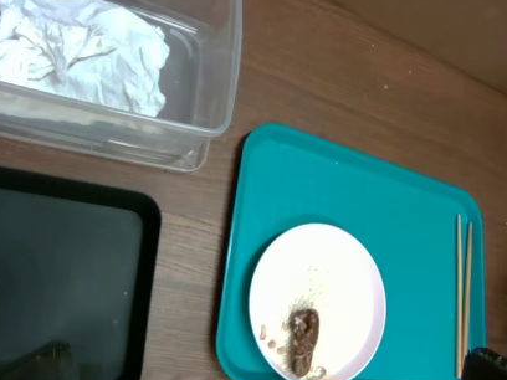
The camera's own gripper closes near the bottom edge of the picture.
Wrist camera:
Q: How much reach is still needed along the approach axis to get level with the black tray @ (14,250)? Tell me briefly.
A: That'd be 0.236m.
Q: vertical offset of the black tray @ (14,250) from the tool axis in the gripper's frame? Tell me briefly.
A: It's 0.109m down in the gripper's frame.
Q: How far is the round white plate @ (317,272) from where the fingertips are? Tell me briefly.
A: Estimated at 0.392m.
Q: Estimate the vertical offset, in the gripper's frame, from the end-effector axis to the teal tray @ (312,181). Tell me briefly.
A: Move the gripper 0.111m down.
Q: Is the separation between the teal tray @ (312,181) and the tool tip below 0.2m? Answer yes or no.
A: No
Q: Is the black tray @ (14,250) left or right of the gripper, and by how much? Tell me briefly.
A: My estimate is 0.228m left.
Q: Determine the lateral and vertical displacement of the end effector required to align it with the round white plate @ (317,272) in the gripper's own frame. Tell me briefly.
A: It's 0.055m right and 0.197m down in the gripper's frame.
